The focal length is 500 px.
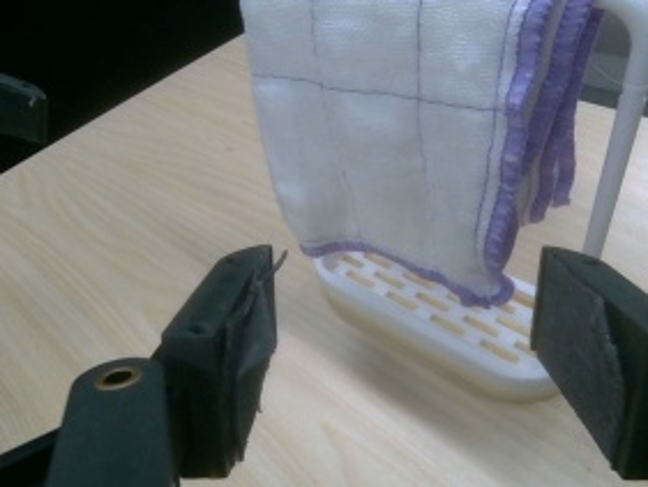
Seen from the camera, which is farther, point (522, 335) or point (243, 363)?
point (522, 335)

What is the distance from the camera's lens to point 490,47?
146 mm

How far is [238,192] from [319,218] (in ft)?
0.667

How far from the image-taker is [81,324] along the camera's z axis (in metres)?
0.354

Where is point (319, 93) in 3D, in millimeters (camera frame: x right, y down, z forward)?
(-1, -57, 193)

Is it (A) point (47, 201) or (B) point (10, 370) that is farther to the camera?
(A) point (47, 201)

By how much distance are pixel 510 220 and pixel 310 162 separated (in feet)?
0.290

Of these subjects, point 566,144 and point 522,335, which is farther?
point 522,335

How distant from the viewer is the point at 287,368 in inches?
11.61

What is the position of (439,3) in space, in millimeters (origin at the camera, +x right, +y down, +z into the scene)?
(35, -73, 150)

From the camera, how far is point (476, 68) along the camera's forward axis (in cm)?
15.1

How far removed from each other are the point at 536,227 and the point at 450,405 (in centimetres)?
14.0

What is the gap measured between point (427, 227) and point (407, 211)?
11 mm

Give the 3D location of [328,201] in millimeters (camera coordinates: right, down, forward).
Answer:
(2, -18, 223)

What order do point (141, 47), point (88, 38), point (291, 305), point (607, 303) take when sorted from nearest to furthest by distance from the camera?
point (607, 303)
point (291, 305)
point (88, 38)
point (141, 47)

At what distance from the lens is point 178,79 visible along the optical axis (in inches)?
22.85

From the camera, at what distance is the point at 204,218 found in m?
0.406

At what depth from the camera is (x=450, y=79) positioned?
15.8 cm

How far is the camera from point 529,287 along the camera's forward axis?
27.8 centimetres

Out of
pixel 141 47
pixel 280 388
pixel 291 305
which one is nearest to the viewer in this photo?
pixel 280 388

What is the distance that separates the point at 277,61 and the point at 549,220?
22.1 centimetres

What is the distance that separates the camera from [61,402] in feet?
1.029

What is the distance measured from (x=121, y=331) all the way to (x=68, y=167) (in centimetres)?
23.2
